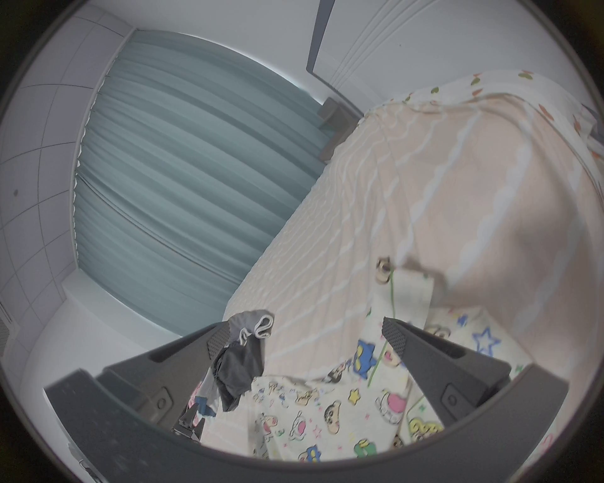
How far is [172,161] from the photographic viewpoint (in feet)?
3.32

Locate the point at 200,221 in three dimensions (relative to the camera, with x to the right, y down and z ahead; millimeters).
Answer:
(-875, -172, 1267)

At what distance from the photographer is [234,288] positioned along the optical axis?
63.37 inches

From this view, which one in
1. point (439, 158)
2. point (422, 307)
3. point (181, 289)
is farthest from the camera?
point (181, 289)

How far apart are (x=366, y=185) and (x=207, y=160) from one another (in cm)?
125.5

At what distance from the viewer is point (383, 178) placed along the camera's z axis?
24.4 cm

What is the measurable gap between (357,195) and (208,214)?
1285 mm

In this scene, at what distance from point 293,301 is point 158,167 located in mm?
1513

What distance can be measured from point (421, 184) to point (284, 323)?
0.47m

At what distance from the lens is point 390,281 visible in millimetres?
140

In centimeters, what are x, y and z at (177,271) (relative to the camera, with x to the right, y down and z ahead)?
(-129.9, 30.9, 143.7)

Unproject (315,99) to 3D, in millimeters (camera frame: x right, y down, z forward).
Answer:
(104, -1076, 983)

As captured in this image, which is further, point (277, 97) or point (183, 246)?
point (183, 246)

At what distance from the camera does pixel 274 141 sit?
1.11m

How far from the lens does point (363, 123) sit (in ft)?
1.52

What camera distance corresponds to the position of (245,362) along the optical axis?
42.0cm

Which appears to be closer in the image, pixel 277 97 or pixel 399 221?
pixel 399 221

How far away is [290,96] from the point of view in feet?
3.20

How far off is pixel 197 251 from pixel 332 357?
153.5 cm

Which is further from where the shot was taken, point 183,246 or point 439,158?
point 183,246

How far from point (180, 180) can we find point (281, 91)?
1059mm

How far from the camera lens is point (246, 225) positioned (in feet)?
4.41

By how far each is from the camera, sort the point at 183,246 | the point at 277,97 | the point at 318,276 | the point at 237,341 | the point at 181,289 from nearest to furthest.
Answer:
the point at 318,276 → the point at 237,341 → the point at 277,97 → the point at 183,246 → the point at 181,289
